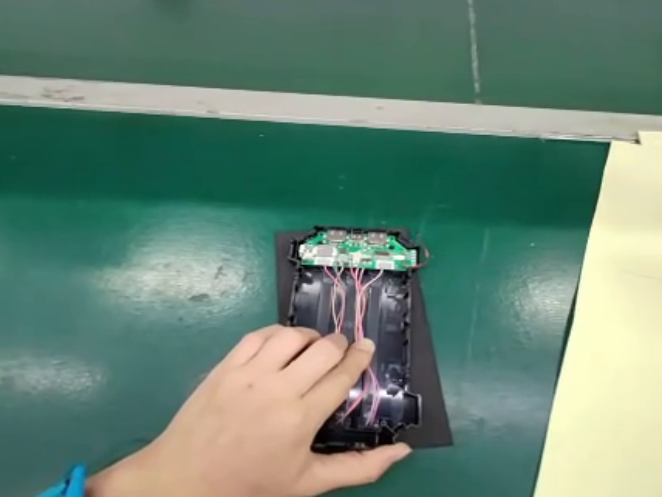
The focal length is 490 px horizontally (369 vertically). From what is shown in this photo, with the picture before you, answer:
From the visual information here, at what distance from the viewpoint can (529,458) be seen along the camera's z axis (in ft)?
0.955

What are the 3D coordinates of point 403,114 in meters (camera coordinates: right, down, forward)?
(0.064, -0.156, 0.421)

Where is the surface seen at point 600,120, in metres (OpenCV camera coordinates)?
(0.244, -0.155, 0.431)

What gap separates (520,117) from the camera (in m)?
0.426

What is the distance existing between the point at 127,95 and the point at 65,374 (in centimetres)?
31.0

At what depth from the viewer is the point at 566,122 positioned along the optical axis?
1.399 feet

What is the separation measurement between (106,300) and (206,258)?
74 millimetres

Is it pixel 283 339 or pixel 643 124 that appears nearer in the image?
pixel 283 339

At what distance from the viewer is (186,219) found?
0.370 meters

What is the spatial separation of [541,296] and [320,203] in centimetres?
18.3

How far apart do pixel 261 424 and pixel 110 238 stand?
8.23 inches

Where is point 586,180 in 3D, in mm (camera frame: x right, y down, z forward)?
(210, -75, 395)

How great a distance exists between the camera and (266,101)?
0.442m

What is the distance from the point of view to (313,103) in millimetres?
437

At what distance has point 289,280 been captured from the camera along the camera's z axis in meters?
0.334

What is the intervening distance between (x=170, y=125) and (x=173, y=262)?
0.517 feet

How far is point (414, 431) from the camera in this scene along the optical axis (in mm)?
296

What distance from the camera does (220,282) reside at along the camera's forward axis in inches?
13.55

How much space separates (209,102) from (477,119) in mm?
238
